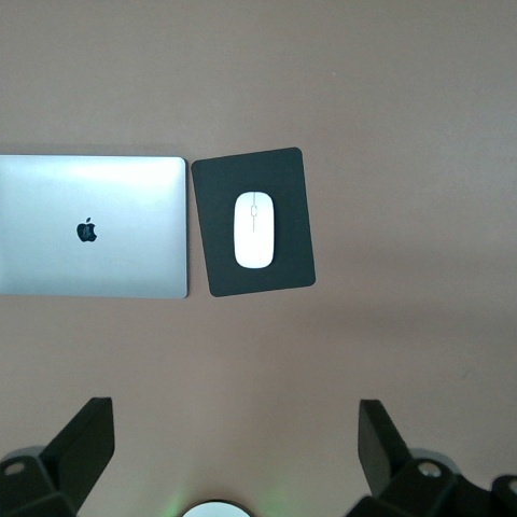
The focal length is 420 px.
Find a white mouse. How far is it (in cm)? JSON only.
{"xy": [254, 220], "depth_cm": 60.8}
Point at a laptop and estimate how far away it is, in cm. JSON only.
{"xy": [82, 225], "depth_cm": 62.6}
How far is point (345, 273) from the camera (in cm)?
64.2
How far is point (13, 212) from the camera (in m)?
0.626
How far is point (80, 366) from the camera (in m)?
0.675
